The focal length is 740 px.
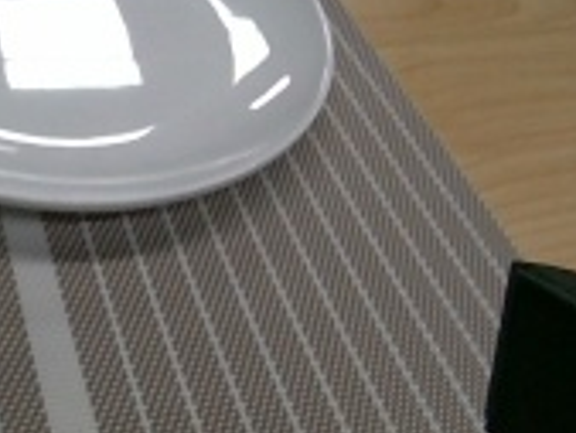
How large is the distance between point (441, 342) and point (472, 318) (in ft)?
0.05

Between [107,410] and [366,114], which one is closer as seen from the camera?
[107,410]

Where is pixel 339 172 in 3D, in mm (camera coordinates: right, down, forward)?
(16, -15, 258)

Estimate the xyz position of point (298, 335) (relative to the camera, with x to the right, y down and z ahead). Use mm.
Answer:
(2, 33, 208)

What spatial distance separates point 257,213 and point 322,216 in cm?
2.2

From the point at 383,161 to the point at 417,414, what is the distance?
0.314ft

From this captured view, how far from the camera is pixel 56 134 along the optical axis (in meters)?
0.22

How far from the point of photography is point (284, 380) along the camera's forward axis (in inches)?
7.75

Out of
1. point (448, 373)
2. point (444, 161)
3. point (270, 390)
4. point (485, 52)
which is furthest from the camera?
point (485, 52)

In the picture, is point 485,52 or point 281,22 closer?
point 281,22

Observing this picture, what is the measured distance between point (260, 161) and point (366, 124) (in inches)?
2.80

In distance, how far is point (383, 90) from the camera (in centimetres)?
29.8

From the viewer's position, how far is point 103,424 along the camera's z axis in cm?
17.0

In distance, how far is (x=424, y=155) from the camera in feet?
0.92

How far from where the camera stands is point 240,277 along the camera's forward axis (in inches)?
8.42

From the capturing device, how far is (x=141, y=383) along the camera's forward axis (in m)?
0.18

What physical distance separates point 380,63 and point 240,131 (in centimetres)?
9.2

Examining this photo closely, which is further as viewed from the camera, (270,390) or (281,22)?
(281,22)

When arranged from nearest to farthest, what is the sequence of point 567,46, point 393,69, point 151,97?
1. point 151,97
2. point 393,69
3. point 567,46

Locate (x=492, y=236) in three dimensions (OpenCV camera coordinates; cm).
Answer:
(6.4, 0.7, 26.2)

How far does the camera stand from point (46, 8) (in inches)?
10.30

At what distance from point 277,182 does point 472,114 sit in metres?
0.10

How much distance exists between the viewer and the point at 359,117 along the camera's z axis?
28.2 centimetres
